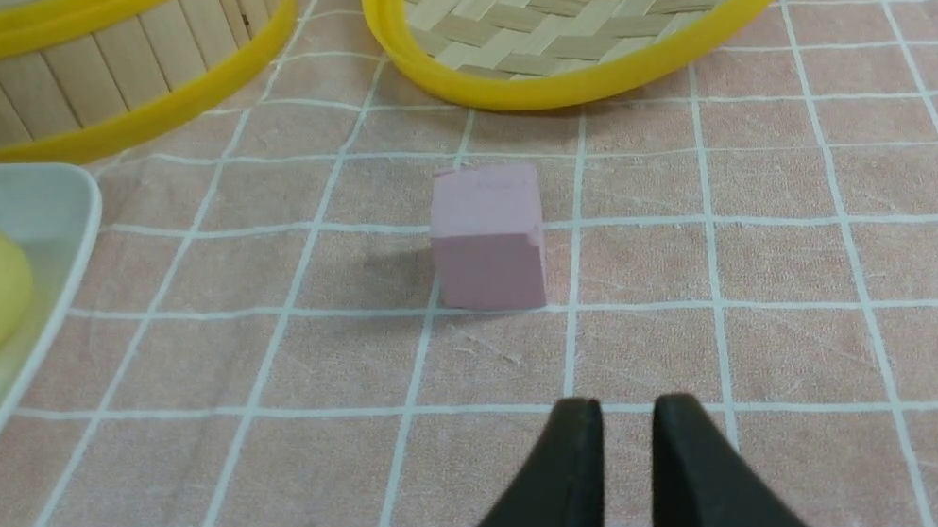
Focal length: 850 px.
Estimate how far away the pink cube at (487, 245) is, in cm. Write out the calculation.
Real span ~ 4.7 cm
Edges: (482, 168), (492, 310)
Apparent span = sqrt((492 - 482)**2 + (310 - 168)**2) = 142 px
Distance from the camera = focal length * real span / apparent span = 850 * 4.7 / 142 = 28.1 cm
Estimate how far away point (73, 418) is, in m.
0.26
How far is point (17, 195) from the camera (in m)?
0.32
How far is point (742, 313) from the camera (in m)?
0.28
